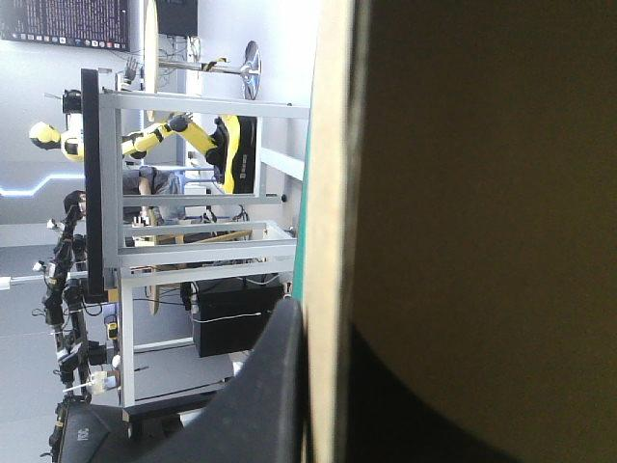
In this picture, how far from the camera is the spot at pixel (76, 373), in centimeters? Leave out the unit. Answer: 191.1
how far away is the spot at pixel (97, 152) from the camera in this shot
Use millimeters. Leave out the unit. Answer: 1523
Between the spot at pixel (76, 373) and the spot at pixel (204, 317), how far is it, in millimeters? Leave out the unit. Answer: 587
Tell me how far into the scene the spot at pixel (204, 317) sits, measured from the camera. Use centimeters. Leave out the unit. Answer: 229.5
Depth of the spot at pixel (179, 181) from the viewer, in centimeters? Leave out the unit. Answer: 372.4
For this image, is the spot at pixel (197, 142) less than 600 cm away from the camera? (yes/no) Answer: yes
